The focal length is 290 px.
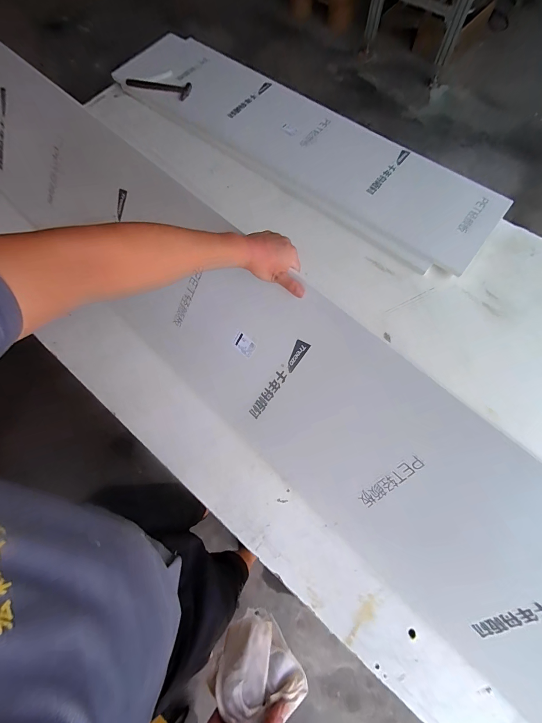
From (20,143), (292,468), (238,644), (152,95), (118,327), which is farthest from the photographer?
(152,95)

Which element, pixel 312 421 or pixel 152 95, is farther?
pixel 152 95

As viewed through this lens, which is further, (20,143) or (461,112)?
(461,112)

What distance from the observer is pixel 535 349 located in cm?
74.0

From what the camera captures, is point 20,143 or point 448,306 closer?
point 448,306

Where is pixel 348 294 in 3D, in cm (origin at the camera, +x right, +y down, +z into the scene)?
(21.8, -19.0, 82.1)

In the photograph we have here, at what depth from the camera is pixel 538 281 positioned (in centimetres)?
79.2

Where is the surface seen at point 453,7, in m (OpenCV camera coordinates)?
(1.095, -2.117, 1.745)

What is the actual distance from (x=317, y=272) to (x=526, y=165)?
1.924 m

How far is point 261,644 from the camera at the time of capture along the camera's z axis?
1.394 ft

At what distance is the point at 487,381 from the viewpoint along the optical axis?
71.6 centimetres

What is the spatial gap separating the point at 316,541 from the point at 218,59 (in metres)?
1.553

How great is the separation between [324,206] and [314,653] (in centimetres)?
165.1

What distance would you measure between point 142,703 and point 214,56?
1.624 metres

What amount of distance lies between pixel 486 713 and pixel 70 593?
0.777 metres

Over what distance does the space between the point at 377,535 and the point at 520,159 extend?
237.8 cm

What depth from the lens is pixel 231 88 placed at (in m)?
0.983

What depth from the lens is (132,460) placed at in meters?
1.201

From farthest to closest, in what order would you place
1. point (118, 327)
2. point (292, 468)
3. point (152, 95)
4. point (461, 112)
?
point (461, 112)
point (152, 95)
point (118, 327)
point (292, 468)

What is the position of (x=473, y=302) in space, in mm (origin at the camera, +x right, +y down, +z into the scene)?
(541, -159, 781)

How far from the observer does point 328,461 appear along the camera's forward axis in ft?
2.180

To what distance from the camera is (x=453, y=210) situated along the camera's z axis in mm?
827

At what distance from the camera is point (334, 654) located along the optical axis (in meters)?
1.152
